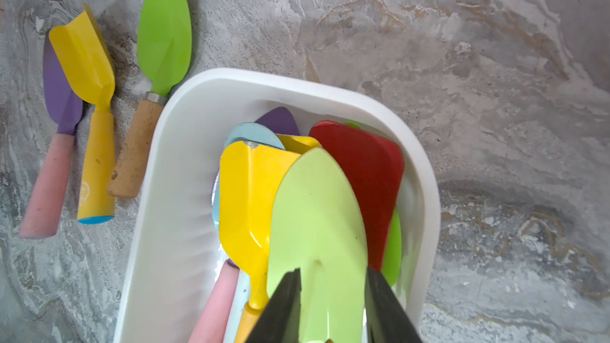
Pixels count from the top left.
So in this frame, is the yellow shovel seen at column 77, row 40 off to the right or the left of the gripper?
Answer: left
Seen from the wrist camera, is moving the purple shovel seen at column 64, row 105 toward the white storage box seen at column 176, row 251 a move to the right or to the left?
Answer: right
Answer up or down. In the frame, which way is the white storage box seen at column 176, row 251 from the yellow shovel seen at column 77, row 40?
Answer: down
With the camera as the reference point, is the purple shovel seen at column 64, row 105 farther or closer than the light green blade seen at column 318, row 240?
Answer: farther
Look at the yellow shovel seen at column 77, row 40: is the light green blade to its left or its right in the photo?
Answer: right
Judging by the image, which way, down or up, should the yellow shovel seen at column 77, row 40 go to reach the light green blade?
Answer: down
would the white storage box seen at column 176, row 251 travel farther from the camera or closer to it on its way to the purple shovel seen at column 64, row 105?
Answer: farther
